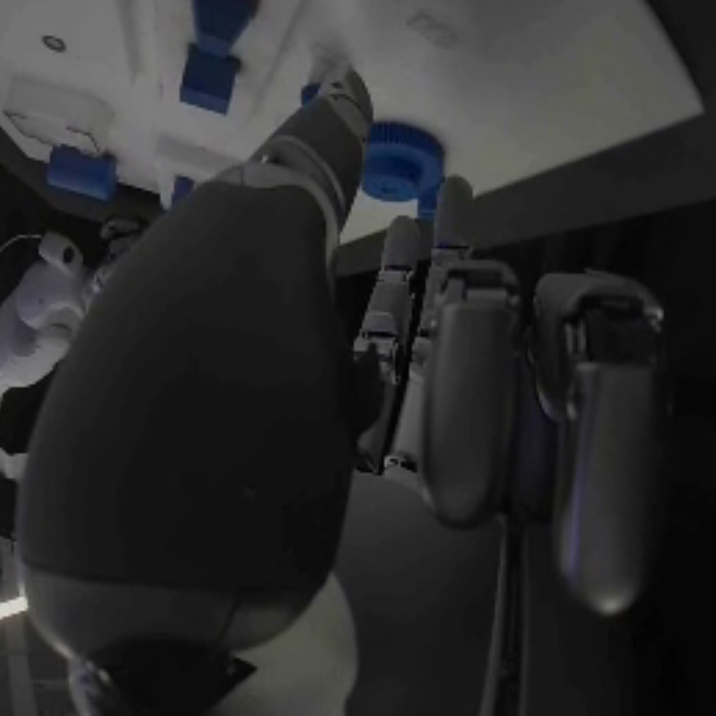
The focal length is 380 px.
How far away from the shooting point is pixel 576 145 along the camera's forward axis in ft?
0.566

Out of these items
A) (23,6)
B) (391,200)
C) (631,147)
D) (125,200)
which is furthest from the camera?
(125,200)

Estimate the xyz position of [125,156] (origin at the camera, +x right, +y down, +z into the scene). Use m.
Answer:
(-0.200, -0.133, 0.265)

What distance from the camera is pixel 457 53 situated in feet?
0.415

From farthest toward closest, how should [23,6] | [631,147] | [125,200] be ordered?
[125,200] → [631,147] → [23,6]

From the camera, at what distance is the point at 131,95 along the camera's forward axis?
6.84 inches

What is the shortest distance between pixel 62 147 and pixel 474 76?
12.73 inches

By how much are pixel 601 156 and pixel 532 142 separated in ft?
0.144

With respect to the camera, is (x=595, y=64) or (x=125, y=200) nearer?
(x=595, y=64)

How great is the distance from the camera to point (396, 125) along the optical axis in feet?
0.596

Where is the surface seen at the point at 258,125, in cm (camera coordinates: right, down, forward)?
(-5.9, -11.0, 20.2)

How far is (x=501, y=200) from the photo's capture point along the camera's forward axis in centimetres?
26.0

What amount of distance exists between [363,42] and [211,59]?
2.52 inches

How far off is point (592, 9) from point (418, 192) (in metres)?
0.132

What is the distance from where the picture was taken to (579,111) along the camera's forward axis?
146 millimetres

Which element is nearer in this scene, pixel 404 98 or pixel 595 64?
pixel 595 64

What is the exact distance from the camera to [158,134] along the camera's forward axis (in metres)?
0.223

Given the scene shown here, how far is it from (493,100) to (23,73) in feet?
0.895

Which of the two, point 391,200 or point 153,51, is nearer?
point 153,51

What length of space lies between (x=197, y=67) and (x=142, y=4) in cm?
3.4

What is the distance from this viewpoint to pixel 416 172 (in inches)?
7.99

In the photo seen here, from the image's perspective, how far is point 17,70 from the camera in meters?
0.140

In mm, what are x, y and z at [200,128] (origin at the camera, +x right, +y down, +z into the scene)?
(-101, -116, 209)
